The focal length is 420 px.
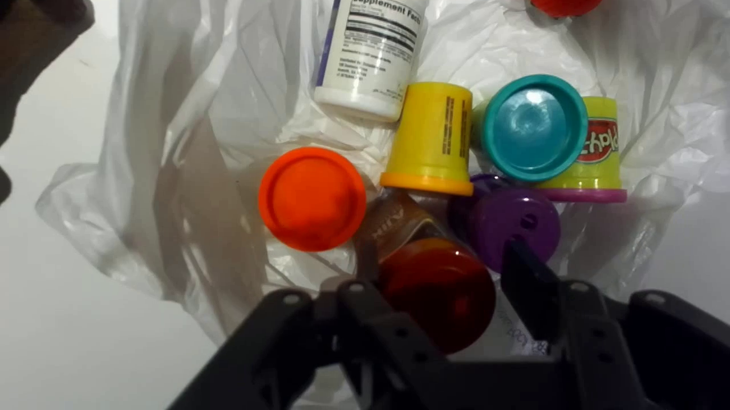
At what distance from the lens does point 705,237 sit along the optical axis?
0.278 metres

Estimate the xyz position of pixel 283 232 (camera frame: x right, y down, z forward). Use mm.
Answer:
(-40, 12, 201)

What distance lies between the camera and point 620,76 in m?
0.241

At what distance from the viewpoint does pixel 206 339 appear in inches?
10.49

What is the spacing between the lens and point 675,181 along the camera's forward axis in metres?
0.219

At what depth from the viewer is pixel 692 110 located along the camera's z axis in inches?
8.28

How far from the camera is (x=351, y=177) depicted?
197 millimetres

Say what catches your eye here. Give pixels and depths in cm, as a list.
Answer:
- white bottle (367, 93): 19.7 cm
- lime tub (593, 172): 21.7 cm

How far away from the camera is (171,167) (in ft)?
0.486

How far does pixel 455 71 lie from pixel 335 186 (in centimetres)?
10.3

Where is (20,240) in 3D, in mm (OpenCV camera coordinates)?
(-204, 19, 247)

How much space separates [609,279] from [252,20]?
0.230 m

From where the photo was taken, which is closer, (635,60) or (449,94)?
(449,94)

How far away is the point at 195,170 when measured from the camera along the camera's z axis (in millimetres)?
170

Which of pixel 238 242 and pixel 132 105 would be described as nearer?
pixel 132 105

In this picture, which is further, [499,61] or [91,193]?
[499,61]

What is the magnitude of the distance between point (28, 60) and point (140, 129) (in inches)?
5.59

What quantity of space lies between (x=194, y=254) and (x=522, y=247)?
0.410ft
